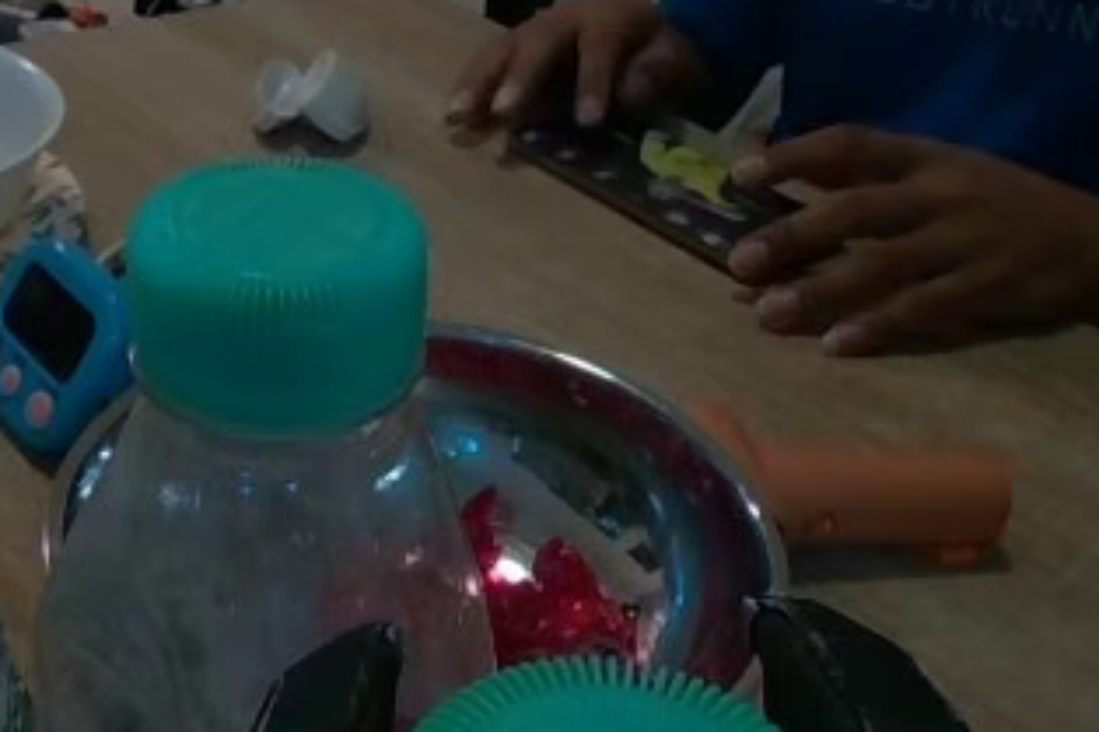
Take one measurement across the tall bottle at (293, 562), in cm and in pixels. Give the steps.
Physical size ≈ 4.9 cm
Edges: (40, 603), (462, 536)
Apparent size = √((462 − 40)² + (603 − 536)²) = 427 px
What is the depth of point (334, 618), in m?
0.14
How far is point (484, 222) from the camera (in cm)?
59.4
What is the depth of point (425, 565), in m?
0.15
